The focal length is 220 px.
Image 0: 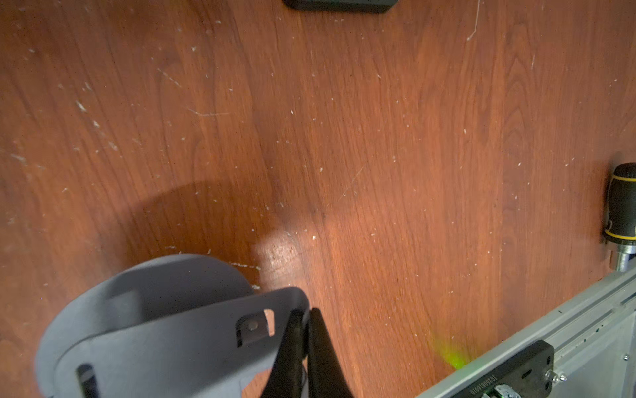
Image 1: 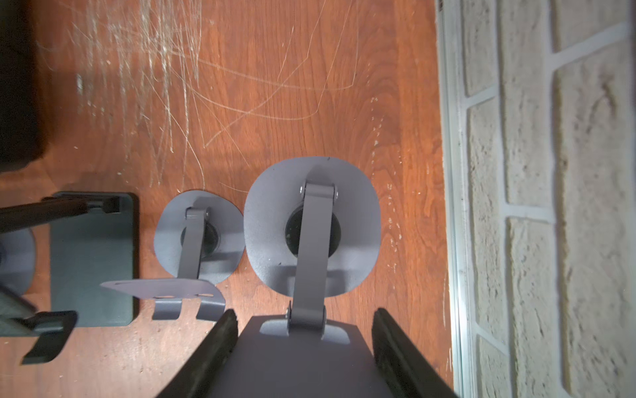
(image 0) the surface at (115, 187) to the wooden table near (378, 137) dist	155 mm
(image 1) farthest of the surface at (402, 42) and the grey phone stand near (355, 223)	The surface at (402, 42)
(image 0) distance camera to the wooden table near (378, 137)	154 mm
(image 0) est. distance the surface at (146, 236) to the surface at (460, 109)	230 mm
